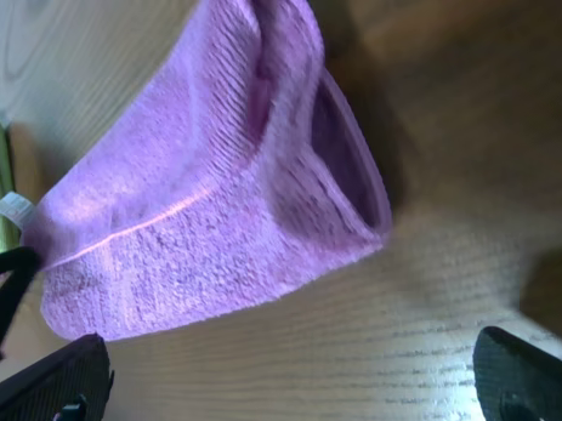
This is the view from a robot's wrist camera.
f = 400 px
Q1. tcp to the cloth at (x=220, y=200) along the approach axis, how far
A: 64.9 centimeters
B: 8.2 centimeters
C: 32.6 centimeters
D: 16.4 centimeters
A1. B: 8.2 centimeters

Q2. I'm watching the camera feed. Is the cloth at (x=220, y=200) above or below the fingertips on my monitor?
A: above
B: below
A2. A: above

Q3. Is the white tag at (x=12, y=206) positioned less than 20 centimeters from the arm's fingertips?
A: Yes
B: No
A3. B: No

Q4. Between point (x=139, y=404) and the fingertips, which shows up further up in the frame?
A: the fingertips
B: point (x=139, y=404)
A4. A: the fingertips

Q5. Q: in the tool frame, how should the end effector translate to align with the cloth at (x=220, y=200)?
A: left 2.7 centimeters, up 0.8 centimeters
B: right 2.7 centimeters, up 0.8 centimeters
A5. A: left 2.7 centimeters, up 0.8 centimeters

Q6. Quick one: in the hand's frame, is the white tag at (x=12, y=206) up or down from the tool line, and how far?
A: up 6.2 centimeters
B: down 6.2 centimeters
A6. B: down 6.2 centimeters

